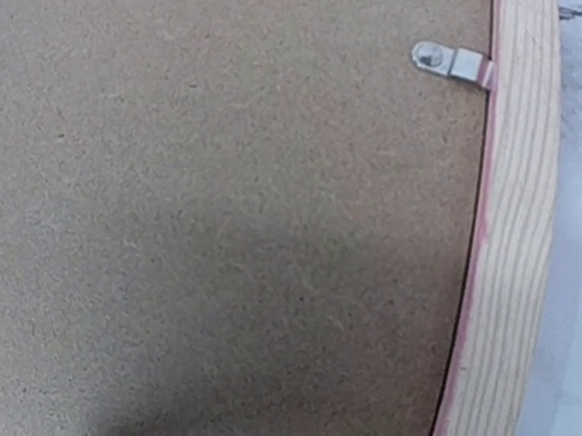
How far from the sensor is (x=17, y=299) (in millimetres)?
110

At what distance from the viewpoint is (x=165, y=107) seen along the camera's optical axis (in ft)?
0.374

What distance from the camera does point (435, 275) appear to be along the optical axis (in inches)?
3.94

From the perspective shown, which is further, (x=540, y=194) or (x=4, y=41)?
(x=4, y=41)

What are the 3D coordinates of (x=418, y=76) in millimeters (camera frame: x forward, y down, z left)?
(109, -33, -30)

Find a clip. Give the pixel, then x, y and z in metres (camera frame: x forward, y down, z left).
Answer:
(448, 62), at (0.109, -0.037, -0.038)

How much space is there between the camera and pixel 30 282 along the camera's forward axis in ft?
0.360

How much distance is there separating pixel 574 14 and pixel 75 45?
0.140 metres

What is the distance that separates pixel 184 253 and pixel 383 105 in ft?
0.184

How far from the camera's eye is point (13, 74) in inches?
4.89

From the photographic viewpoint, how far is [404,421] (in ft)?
0.311

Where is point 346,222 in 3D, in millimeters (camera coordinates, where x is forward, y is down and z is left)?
(104, 1, -12)

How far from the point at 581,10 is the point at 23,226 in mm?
164

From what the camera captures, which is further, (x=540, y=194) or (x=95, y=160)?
(x=95, y=160)

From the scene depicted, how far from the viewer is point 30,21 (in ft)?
0.418

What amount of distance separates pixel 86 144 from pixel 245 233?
0.048 metres

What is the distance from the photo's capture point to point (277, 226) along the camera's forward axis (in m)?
0.105
